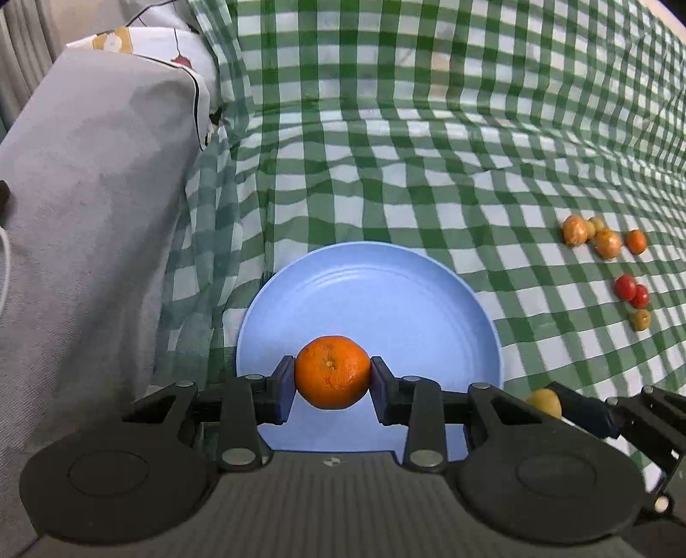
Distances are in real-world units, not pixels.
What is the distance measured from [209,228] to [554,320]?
1.114 ft

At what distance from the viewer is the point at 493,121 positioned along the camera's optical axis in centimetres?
43.5

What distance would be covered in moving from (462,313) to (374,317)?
73mm

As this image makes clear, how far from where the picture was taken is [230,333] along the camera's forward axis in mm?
221

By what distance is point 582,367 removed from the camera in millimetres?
228

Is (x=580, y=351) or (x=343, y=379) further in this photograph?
(x=580, y=351)

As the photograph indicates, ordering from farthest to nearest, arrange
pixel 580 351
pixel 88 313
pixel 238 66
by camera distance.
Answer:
pixel 238 66, pixel 580 351, pixel 88 313

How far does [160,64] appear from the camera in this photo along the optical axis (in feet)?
0.820

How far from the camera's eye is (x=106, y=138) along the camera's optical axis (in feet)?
0.617

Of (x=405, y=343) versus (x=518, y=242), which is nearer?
(x=405, y=343)

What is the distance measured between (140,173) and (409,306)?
25.3 cm

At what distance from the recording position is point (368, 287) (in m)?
0.263

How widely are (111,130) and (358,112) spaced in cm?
35.1

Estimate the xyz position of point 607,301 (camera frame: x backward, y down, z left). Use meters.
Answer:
(-0.270, 0.017, -0.317)

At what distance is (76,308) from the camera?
14.6 centimetres

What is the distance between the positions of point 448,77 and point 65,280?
1.821ft

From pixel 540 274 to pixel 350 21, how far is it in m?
0.421

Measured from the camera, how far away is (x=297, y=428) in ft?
0.649

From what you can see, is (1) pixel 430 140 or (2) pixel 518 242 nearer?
(2) pixel 518 242

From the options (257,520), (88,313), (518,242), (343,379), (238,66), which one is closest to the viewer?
(257,520)

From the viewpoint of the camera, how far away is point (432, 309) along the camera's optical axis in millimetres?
254

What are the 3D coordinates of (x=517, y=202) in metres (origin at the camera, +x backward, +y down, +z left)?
(-0.341, -0.104, -0.228)

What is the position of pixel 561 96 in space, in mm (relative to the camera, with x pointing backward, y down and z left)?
(-410, -362, -434)
